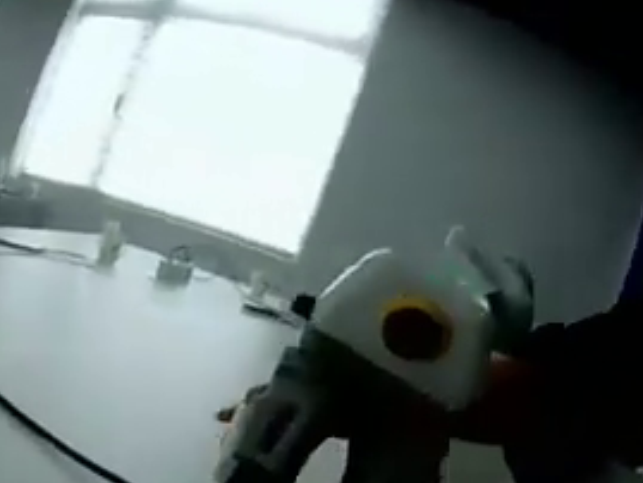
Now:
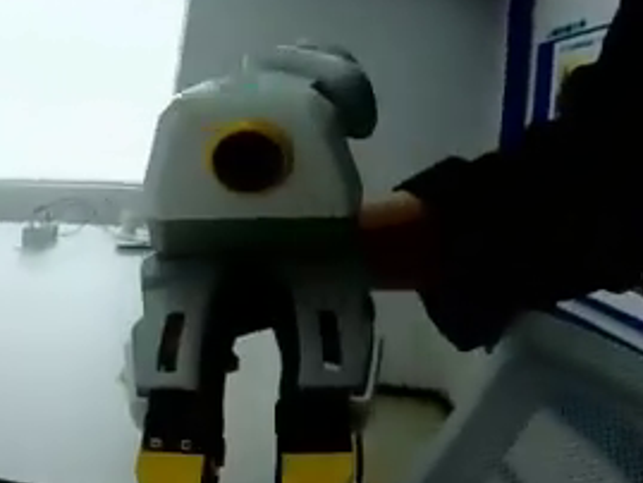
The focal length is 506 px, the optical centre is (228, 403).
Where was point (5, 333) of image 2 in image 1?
[127, 354]
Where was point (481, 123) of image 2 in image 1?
[607, 273]
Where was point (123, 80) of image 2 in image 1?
[284, 148]
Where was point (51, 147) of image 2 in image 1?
[201, 192]
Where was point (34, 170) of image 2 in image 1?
[179, 210]
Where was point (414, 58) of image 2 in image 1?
[559, 197]
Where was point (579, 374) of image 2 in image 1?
out of view
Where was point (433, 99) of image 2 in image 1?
[568, 242]
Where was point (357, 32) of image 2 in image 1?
[511, 158]
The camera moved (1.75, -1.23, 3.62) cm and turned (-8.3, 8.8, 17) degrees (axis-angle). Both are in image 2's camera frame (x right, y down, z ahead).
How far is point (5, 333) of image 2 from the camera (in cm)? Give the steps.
In image 1: (127, 354)
Lens distortion: too large to triangulate
Depth by eye ≈ 56.4 cm
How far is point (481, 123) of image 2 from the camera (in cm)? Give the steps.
In image 1: (607, 273)
Lens distortion: too large to triangulate
Depth by eye ≈ 196.5 cm
